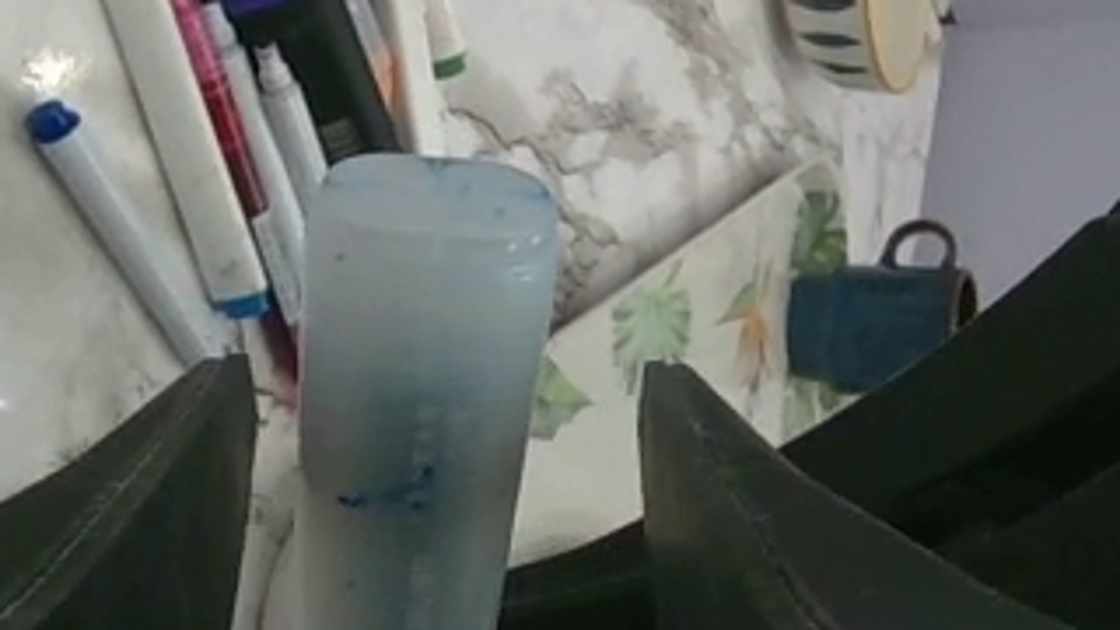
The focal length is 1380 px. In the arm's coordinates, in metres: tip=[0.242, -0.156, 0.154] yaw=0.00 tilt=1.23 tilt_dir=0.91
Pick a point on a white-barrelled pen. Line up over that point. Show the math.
White-barrelled pen: pixel (166, 292)
Where the gripper would land: (447, 402)
Gap right in the image ≈ 0.100 m (measured in the arm's xy plane; from this camera angle, the point appears left of the landing spot)
Gap up in the image ≈ 0.000 m
Image right, in the arm's axes = (cos(yaw), sin(yaw)) = (cos(0.00), sin(0.00)) = (1.000, 0.000)
Image up, in the arm's axes = (-sin(yaw), cos(yaw)) = (0.000, 1.000)
Move = gap right * image right + gap up * image up = 0.100 * (1.000, 0.000) + 0.000 * (0.000, 1.000) = (0.100, 0.000) m
Goal = tip + move = (0.242, -0.156) + (0.100, 0.000) = (0.342, -0.156) m
Length of the move = sqrt(0.100^2 + 0.000^2) = 0.100 m
Lined up before moving (within 0.02 m)? 0.100 >= 0.02, so no
